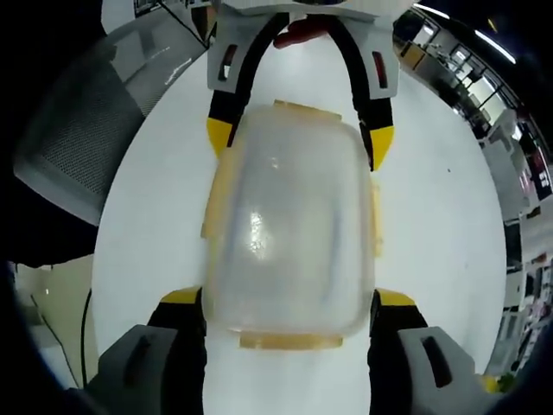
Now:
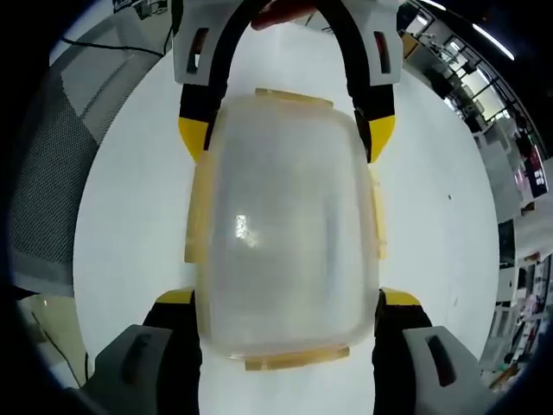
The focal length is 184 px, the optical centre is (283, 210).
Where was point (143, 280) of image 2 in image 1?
[196, 191]
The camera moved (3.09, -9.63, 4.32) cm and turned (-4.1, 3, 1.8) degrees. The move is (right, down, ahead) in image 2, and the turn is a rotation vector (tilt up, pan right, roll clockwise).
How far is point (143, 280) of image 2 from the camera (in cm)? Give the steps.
Match in image 1: (196, 191)
Lens distortion: too large to triangulate
Depth ≈ 12.8 cm
